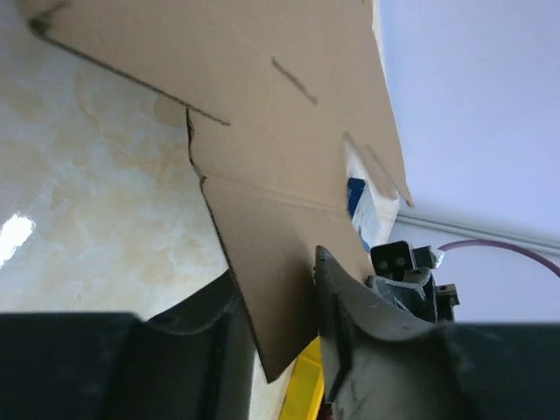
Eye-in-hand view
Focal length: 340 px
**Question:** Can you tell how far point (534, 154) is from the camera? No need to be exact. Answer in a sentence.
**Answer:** The photo places point (534, 154) at a depth of 70 cm.

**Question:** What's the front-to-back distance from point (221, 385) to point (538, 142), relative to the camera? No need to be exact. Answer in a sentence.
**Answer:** Subtracting the depth of point (221, 385) from that of point (538, 142) gives 61 cm.

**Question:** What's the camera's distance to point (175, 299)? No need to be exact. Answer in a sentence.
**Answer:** Seen from the camera, point (175, 299) lies at a depth of 31 cm.

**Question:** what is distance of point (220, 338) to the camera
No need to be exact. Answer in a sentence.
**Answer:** From the lens, point (220, 338) is about 6 cm away.

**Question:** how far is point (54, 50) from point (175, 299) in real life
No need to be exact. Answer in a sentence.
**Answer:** Measured point to point, point (175, 299) and point (54, 50) are 21 cm apart.

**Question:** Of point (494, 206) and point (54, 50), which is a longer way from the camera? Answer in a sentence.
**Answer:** Between point (494, 206) and point (54, 50), the object deeper in the scene is point (494, 206).

